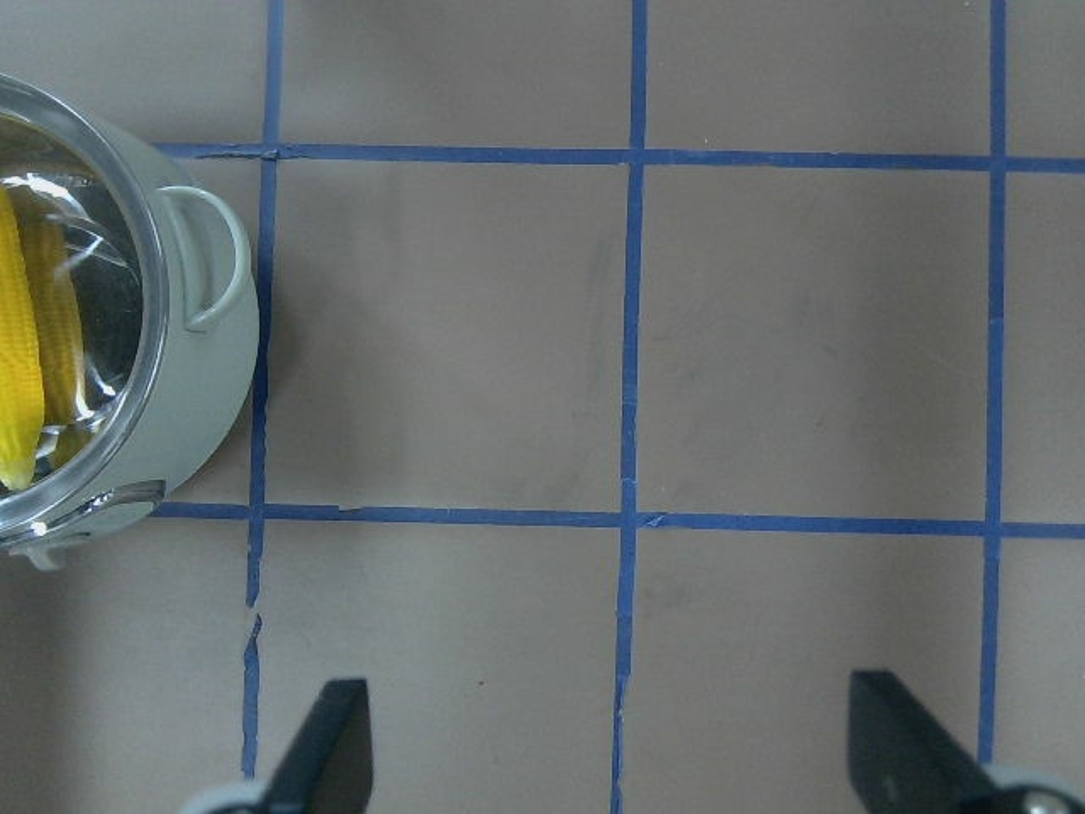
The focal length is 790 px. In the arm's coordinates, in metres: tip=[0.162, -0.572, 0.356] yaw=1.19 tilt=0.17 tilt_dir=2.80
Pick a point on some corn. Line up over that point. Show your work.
Corn: at (21, 365)
Going straight down, the gripper lands at: (574, 535)
Gap right in the image ≈ -0.313 m
Gap up in the image ≈ 0.109 m
Image right, in the arm's axes = (cos(yaw), sin(yaw)) = (cos(1.19), sin(1.19)) = (0.372, 0.928)
Image up, in the arm's axes = (-sin(yaw), cos(yaw)) = (-0.928, 0.372)
Move = gap right · image right + gap up · image up = -0.313 · (0.372, 0.928) + 0.109 · (-0.928, 0.372) = (-0.218, -0.250) m
New position = tip + move = (0.162, -0.572) + (-0.218, -0.250) = (-0.056, -0.822) m
Length of the move = √((-0.218)² + (-0.250)²) = 0.332 m
Lined up before moving (within 0.02 m)? 0.332 ≥ 0.02, so no
